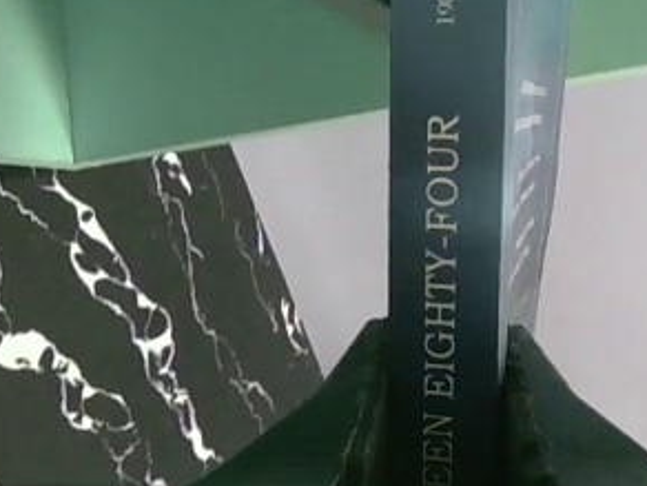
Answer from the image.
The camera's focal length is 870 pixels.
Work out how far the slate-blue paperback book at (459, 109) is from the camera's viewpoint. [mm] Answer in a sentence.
The camera is separated from the slate-blue paperback book at (459, 109) by 102mm.
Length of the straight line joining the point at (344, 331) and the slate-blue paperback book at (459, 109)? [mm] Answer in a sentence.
The straight-line distance between the point at (344, 331) and the slate-blue paperback book at (459, 109) is 448mm.
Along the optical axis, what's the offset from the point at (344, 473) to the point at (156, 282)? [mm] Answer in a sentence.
The difference in camera distance, the point at (156, 282) minus the point at (344, 473), is 327mm.
